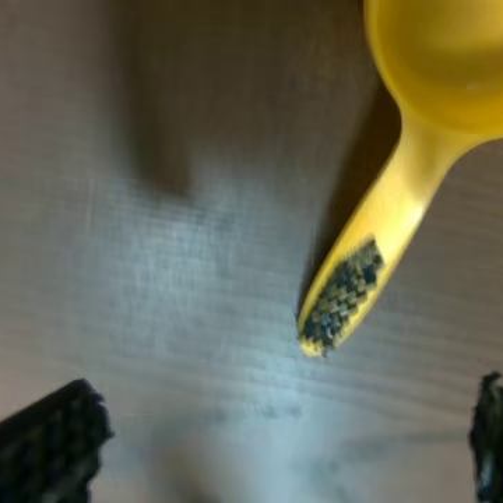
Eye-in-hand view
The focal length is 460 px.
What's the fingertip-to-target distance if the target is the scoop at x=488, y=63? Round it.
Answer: Approx. 11 centimeters.
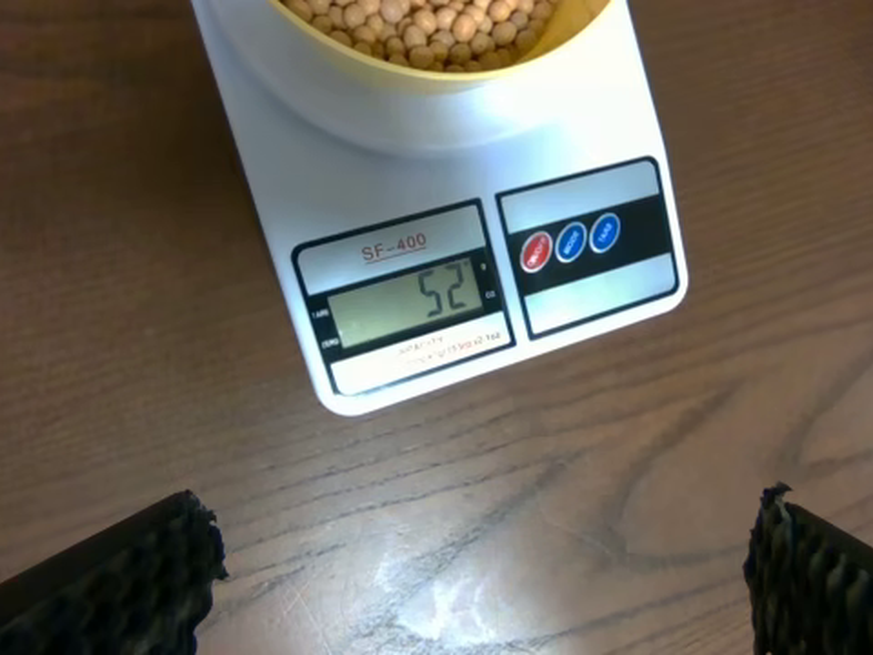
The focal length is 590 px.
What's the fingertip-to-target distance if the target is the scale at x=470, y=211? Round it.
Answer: Approx. 14 centimeters.
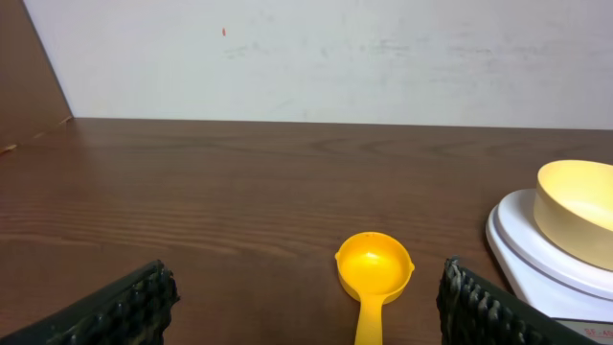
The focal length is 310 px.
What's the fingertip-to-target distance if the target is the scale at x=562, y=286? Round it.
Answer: Approx. 28 centimeters.
